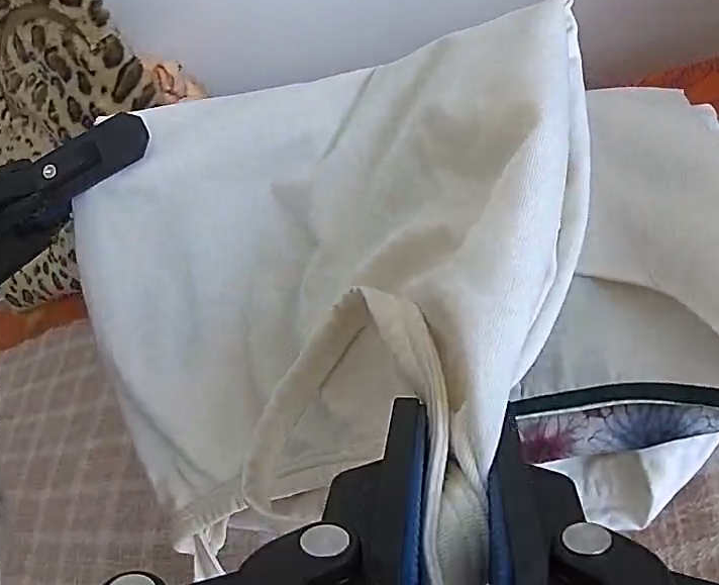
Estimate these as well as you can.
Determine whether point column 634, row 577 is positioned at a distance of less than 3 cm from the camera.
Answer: no
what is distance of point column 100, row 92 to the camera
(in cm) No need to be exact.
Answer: around 44 cm
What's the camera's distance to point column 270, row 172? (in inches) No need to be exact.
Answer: around 7 in
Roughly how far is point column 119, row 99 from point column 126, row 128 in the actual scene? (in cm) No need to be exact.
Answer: around 28 cm
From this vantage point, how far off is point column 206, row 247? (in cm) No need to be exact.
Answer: around 19 cm
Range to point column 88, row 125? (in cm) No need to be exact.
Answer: around 46 cm
